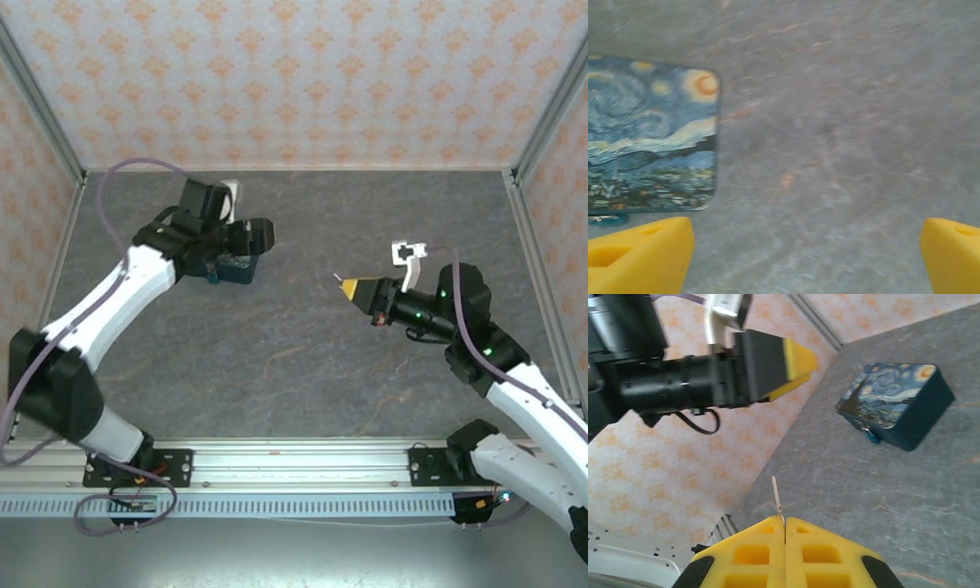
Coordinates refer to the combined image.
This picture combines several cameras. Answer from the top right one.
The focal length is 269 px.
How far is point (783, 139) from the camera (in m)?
0.342
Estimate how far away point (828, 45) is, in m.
0.415
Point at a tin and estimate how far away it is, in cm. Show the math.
Pixel: (649, 136)
Edge pixels: (654, 61), (654, 212)
Span in pixels = 212 - 61 = 151 px
Actual span ≈ 12.9 cm
Distance from the camera = focal length * actual span / span in pixels = 269 * 12.9 / 151 = 23.0 cm
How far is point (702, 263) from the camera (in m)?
0.270
